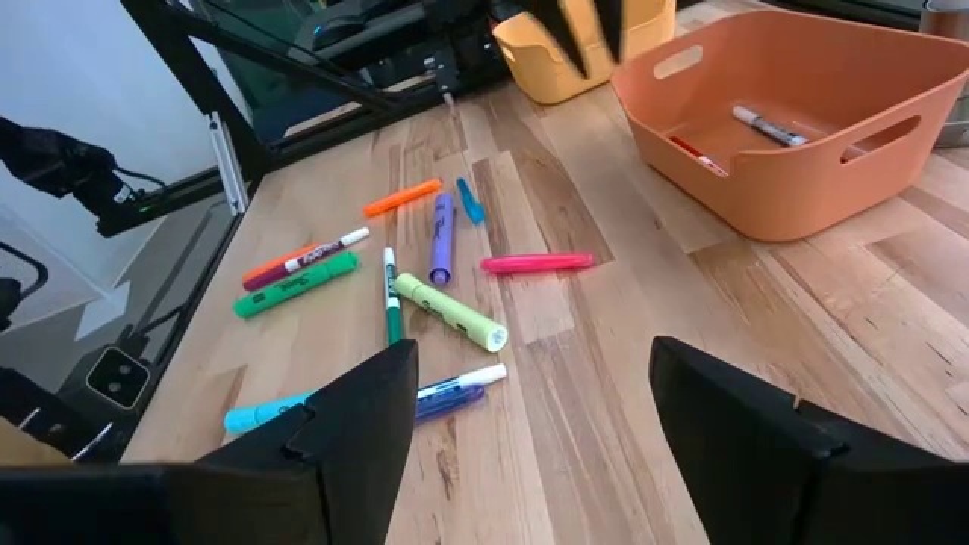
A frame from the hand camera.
the orange marker @ column 391, row 202 distance from fingertips	445 mm
the pink marker @ column 533, row 262 distance from fingertips	265 mm
the light green marker @ column 489, row 333 distance from fingertips	216 mm
the orange bin @ column 850, row 82 distance from fingertips	379 mm
the purple marker @ column 442, row 203 distance from fingertips	374 mm
